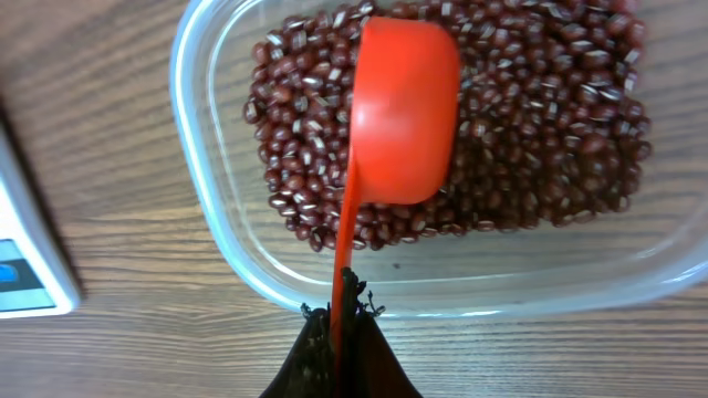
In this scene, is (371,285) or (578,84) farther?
(371,285)

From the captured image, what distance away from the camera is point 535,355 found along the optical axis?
18.8 cm

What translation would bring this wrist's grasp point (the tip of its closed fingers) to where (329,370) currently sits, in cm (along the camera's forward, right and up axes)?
(-3.2, -0.4, 0.4)

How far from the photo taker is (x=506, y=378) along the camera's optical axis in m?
0.196

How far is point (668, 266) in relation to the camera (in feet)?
0.530

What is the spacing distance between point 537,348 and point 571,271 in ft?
0.155

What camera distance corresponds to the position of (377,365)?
64 millimetres

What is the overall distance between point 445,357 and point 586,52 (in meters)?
0.163

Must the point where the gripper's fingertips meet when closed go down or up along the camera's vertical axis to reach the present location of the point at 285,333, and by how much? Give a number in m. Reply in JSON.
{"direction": "down", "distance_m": 0.050}

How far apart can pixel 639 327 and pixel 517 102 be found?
131 mm

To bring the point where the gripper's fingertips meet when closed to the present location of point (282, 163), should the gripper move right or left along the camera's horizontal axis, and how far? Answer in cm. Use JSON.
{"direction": "left", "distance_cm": 2.6}

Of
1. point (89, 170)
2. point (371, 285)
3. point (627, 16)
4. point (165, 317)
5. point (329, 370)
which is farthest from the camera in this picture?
point (165, 317)

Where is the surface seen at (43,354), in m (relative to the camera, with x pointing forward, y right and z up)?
(0.285, -0.246, -0.126)

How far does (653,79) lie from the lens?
0.144 metres

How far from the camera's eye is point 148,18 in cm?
18.5

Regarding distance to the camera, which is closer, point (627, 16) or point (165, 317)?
point (627, 16)

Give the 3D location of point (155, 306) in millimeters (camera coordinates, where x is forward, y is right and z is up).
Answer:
(242, -133, -74)

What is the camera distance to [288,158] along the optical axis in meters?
0.138

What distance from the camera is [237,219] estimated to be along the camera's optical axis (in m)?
0.206

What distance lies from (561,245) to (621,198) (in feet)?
0.183

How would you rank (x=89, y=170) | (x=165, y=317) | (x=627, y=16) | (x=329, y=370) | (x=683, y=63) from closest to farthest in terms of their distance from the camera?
(x=329, y=370), (x=627, y=16), (x=683, y=63), (x=89, y=170), (x=165, y=317)

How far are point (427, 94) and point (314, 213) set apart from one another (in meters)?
0.065

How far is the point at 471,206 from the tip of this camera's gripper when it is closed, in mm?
74

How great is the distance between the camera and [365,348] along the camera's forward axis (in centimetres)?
7.1

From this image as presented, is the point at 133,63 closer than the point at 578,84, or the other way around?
the point at 578,84

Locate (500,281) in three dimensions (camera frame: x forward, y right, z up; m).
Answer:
(0.182, 0.076, -0.043)

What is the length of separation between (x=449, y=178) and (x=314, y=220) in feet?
0.183
